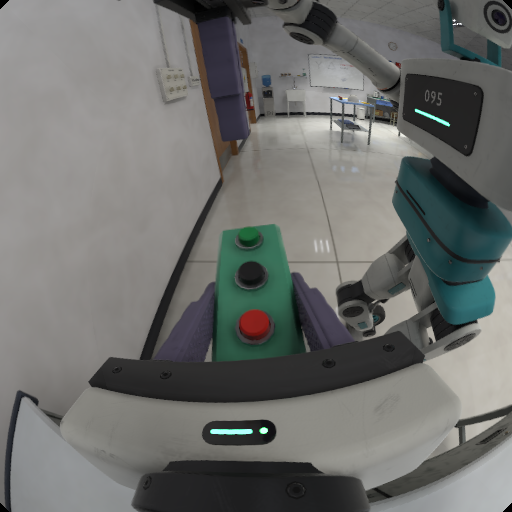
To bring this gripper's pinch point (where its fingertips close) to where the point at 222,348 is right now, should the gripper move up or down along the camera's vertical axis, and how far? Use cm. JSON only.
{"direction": "down", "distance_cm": 3.2}

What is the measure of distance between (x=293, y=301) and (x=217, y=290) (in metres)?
0.06

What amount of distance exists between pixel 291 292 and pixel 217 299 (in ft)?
0.19

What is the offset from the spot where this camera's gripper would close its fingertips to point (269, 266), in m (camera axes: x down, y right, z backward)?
(-0.023, 0.012, 0.021)

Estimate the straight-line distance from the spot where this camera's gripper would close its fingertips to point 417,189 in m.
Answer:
0.34

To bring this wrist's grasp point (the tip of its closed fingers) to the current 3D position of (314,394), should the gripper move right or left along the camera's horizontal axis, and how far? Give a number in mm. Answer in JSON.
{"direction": "right", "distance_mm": 18}

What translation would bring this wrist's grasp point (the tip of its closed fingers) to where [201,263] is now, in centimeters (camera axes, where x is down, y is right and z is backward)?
(2.4, -40.8, -136.4)

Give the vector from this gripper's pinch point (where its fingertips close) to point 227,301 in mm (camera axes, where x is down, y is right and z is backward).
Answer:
(4, -22, 42)

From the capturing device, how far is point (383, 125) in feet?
15.14

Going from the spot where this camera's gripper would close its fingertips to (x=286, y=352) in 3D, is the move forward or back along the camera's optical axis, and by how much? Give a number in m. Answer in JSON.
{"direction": "back", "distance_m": 0.076}

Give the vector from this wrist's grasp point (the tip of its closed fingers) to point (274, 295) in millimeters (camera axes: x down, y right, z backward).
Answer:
(-1, 15, 43)

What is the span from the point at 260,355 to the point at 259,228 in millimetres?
132

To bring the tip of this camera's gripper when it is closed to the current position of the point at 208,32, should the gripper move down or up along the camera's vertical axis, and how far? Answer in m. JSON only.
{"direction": "up", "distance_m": 0.208}

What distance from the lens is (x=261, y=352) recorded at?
132 mm

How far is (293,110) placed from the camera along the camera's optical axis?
217.58 inches

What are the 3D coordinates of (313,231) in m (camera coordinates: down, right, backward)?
(-0.197, 0.463, -1.676)

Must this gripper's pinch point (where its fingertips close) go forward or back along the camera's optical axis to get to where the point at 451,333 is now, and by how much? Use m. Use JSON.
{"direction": "forward", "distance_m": 0.124}

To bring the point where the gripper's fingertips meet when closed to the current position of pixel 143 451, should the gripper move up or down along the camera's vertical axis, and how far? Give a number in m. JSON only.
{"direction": "down", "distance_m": 0.018}

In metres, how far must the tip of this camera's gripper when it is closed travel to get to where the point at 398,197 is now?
0.39

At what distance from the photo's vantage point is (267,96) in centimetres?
509.6
